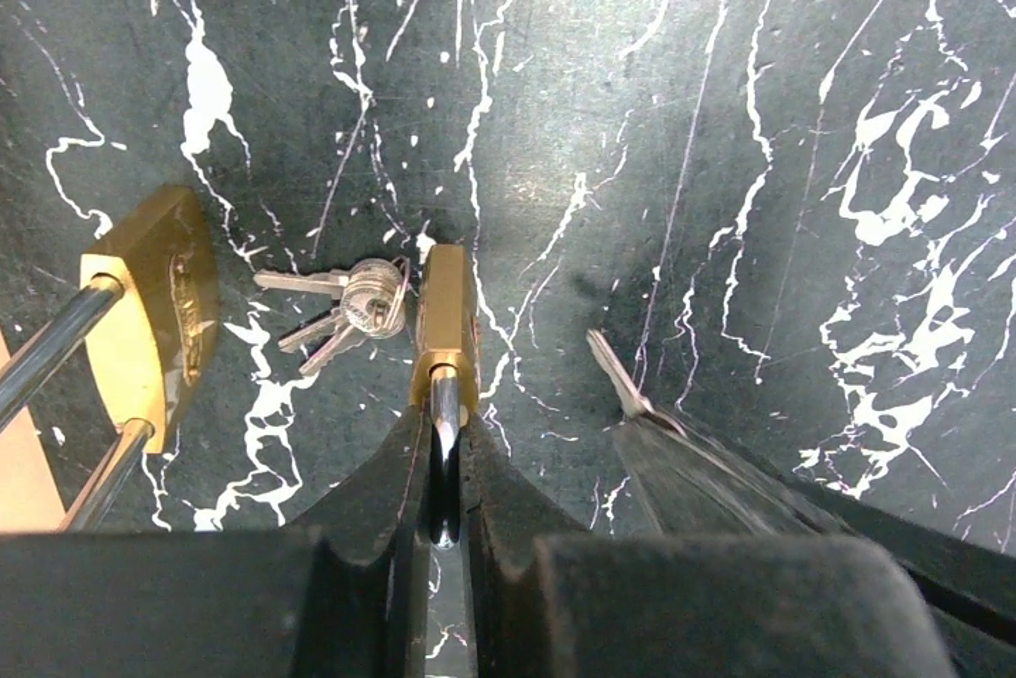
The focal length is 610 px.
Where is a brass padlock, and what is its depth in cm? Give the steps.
Location: (151, 342)
Edge pixels: (144, 202), (160, 452)
Apparent size = √((160 − 144)² + (452 − 202)²) = 251 px
Actual size ≈ 6.3 cm
Distance from the camera = focal length × actual size ÷ apparent size = 610 × 6.3 ÷ 251 = 15.3 cm
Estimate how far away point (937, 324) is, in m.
0.20
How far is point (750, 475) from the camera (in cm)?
14.1
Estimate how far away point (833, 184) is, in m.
0.17
